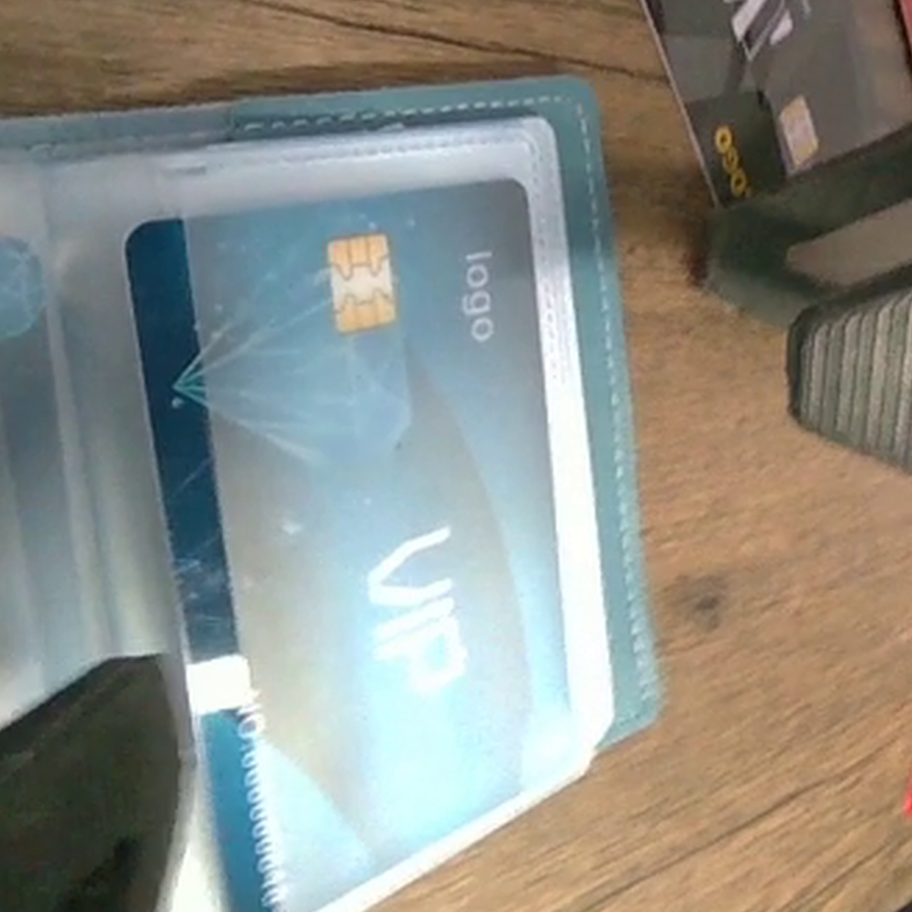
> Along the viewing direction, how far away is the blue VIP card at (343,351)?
Looking through the camera, the blue VIP card at (343,351) is about 12.9 centimeters away.
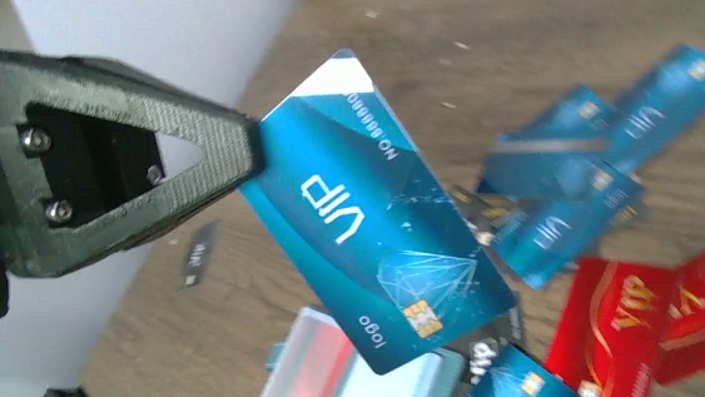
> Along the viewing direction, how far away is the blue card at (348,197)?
Looking through the camera, the blue card at (348,197) is about 14.1 centimeters away.
